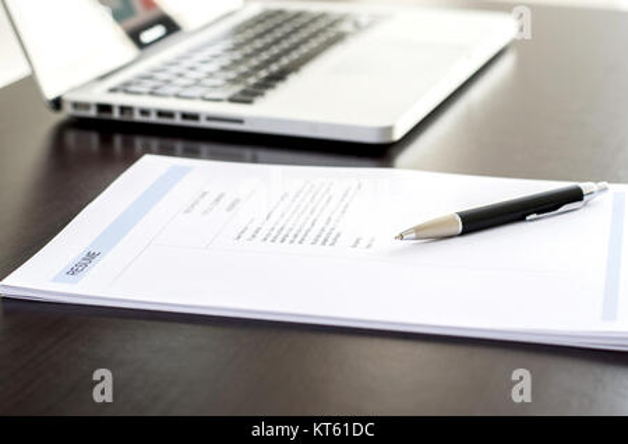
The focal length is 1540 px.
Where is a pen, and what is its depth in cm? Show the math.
Location: (507, 212)
Edges: (395, 238), (607, 187)
Size in the image = sqrt((607 - 395)^2 + (238 - 187)^2) = 218 px
Real size ≈ 12.1 cm
Depth = focal length * real size / size in the image = 1540 * 12.1 / 218 = 85.5 cm
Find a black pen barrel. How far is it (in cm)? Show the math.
Location: (518, 208)
Edges: (462, 224), (584, 193)
Size in the image = sqrt((584 - 462)^2 + (224 - 193)^2) = 126 px
Real size ≈ 7.0 cm
Depth = focal length * real size / size in the image = 1540 * 7.0 / 126 = 85.6 cm
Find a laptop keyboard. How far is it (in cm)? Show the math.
Location: (247, 57)
Edges: (110, 91), (373, 18)
Size in the image = sqrt((373 - 110)^2 + (91 - 18)^2) = 273 px
Real size ≈ 20.2 cm
Depth = focal length * real size / size in the image = 1540 * 20.2 / 273 = 113.9 cm
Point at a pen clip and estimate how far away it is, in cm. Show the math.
Location: (556, 211)
Edges: (526, 219), (584, 203)
Size in the image = sqrt((584 - 526)^2 + (219 - 203)^2) = 60 px
Real size ≈ 3.4 cm
Depth = focal length * real size / size in the image = 1540 * 3.4 / 60 = 87.3 cm
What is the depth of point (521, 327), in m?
0.753
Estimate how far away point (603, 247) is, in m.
0.828
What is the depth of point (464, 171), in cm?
95.2
